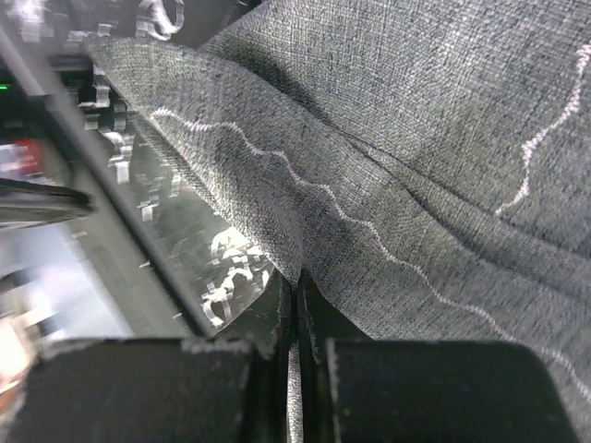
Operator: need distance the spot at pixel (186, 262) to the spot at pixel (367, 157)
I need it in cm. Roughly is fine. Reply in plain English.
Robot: Measured point to point, the spot at pixel (186, 262) and the spot at pixel (367, 157) are 17cm apart.
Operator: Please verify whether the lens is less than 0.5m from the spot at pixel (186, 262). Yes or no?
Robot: yes
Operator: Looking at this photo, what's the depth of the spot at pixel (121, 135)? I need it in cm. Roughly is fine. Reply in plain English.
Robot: The camera sees the spot at pixel (121, 135) at a depth of 25cm.
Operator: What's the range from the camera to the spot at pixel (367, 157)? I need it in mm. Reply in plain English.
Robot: From where the picture was taken, the spot at pixel (367, 157) is about 127mm away.
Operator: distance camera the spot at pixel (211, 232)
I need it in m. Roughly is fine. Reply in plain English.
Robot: The distance from the camera to the spot at pixel (211, 232) is 0.22m.
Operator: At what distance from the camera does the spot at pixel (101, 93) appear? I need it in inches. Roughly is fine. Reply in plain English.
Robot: Along the camera's viewing axis, the spot at pixel (101, 93) is 10in out.
